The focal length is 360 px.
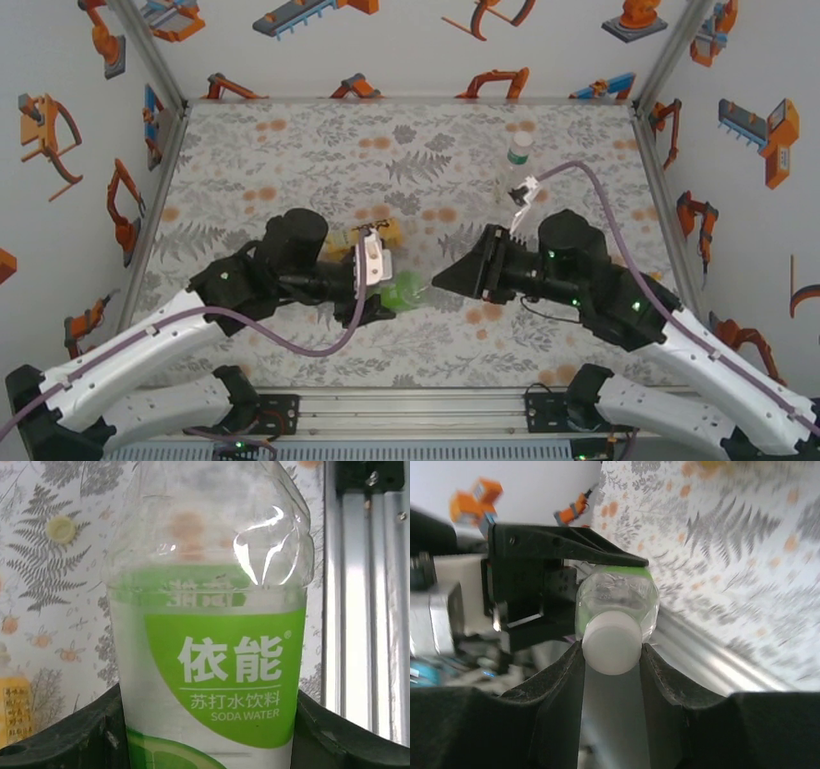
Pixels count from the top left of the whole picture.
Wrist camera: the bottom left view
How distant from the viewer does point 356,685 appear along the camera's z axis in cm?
34.1

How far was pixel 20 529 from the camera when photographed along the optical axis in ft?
1.39

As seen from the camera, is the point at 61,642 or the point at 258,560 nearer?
the point at 258,560

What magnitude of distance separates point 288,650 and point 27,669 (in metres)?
0.35

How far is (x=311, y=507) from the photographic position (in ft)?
1.30

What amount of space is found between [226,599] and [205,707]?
0.096ft

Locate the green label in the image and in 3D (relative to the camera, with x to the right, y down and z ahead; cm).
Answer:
(210, 673), at (0.1, 1.5, 9.0)

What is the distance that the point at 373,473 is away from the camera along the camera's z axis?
39.3 cm

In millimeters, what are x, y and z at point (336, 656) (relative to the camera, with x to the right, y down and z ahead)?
(129, 41, 351)

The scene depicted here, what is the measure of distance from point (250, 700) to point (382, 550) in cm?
34.4

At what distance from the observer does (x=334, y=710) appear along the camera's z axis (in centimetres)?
33.7

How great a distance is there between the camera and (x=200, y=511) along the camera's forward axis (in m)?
0.09

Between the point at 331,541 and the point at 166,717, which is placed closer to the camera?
the point at 166,717

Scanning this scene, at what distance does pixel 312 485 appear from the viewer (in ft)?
1.33

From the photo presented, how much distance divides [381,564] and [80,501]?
0.34 meters

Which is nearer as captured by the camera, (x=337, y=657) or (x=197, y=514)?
(x=197, y=514)

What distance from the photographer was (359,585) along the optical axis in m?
0.37

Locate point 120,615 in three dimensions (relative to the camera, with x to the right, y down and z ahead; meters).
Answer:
(-0.022, 0.000, 0.095)
